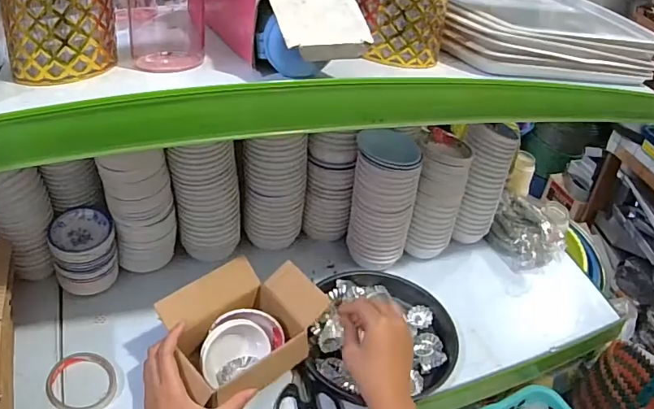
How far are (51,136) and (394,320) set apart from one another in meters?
0.360

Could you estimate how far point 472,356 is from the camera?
2.116 ft

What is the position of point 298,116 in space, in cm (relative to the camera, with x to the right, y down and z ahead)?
(-2.2, -7.0, 39.8)

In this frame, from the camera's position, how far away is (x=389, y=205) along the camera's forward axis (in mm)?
703

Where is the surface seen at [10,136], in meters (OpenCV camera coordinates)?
(-0.223, -0.053, 0.303)

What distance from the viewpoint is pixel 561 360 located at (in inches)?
30.36

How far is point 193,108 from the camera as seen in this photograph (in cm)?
35.7

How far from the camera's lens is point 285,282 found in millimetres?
570

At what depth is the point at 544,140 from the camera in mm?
3001

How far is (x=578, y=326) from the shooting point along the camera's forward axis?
732mm

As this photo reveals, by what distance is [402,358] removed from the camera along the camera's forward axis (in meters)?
0.486

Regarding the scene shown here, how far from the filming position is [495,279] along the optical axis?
0.788 metres

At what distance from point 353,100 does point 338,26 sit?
0.234 ft

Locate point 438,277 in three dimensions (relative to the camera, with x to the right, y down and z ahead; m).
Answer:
(0.177, 0.110, 0.765)
